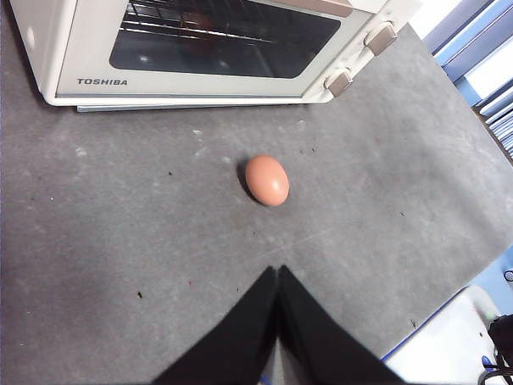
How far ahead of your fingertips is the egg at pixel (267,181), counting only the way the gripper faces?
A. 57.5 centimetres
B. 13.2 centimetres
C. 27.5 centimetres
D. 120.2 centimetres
C
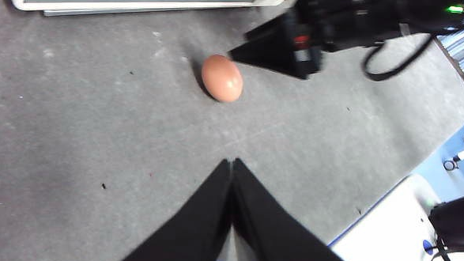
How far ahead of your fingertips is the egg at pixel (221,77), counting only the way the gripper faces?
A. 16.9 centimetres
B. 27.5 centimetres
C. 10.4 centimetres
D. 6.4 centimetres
B
